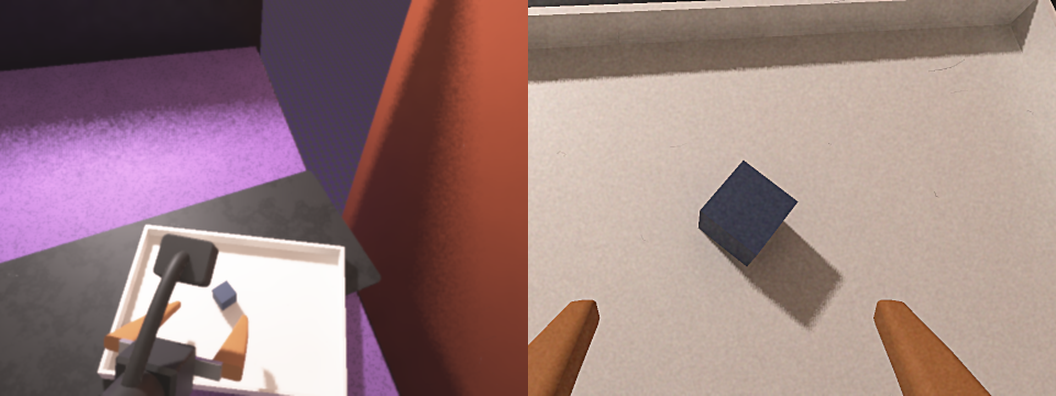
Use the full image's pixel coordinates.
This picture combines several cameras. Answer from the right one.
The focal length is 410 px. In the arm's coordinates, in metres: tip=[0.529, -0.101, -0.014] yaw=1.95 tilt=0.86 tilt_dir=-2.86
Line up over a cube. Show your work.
Cube: at (745, 212)
Spot straight below the gripper: (726, 315)
Error right in the image ≈ 0.004 m
Error up in the image ≈ 0.031 m
Image right, in the arm's axes = (cos(yaw), sin(yaw)) = (cos(1.95), sin(1.95)) = (-0.370, 0.929)
Image up, in the arm's axes = (-sin(yaw), cos(yaw)) = (-0.929, -0.370)
Move = error right × image right + error up × image up = 0.004 × (-0.370, 0.929) + 0.031 × (-0.929, -0.370) = (-0.030, -0.008) m
Target = tip + move = (0.529, -0.101) + (-0.030, -0.008) = (0.499, -0.109) m
Distance to move = √((-0.030)² + (-0.008)²) = 0.031 m
Lined up before moving (within 0.02 m)? 0.031 ≥ 0.02, so no
